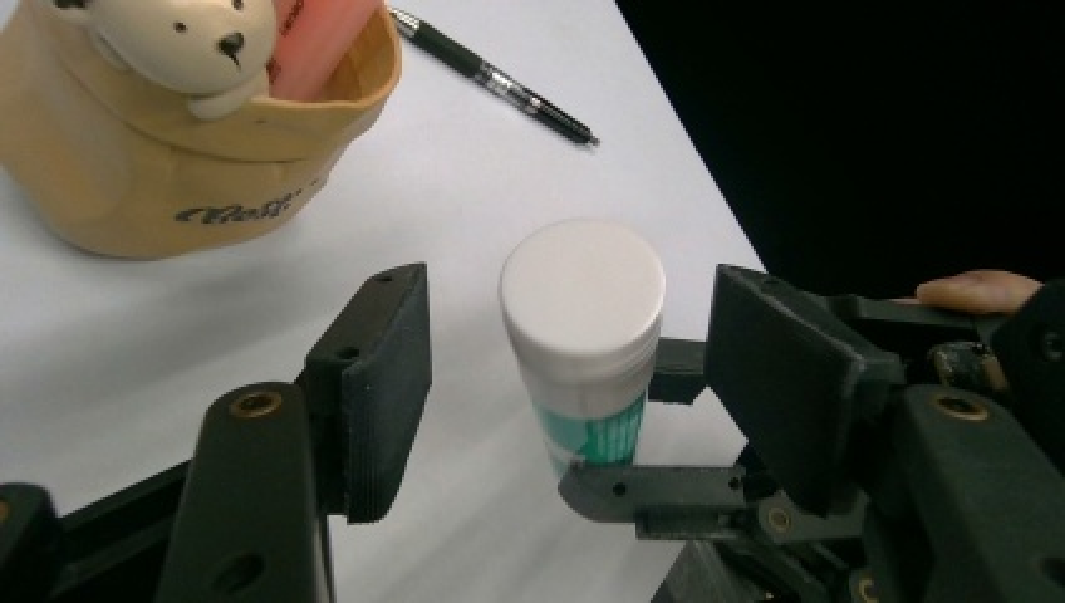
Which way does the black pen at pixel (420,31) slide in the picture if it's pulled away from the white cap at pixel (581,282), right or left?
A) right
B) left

B)

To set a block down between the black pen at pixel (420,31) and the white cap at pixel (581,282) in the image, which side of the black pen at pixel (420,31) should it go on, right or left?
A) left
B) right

B)

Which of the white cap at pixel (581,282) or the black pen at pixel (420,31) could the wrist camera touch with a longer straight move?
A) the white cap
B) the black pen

B)

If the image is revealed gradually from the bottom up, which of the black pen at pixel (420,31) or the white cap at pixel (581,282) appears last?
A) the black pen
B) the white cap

A)

